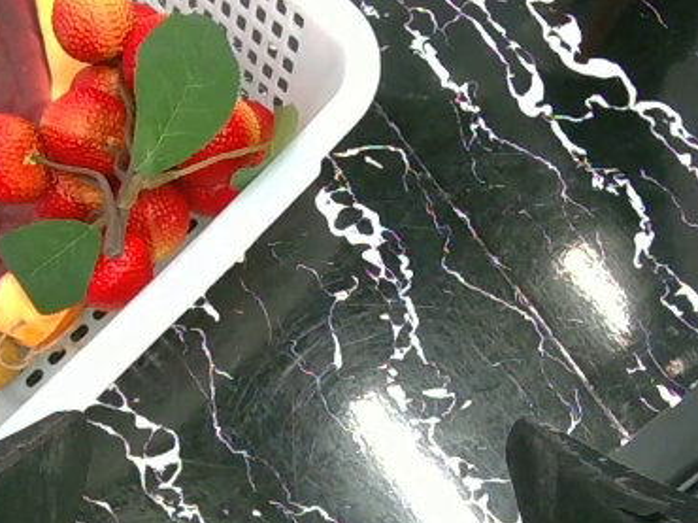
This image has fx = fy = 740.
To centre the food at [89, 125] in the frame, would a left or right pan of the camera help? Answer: left
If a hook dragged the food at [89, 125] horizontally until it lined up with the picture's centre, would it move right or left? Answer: right
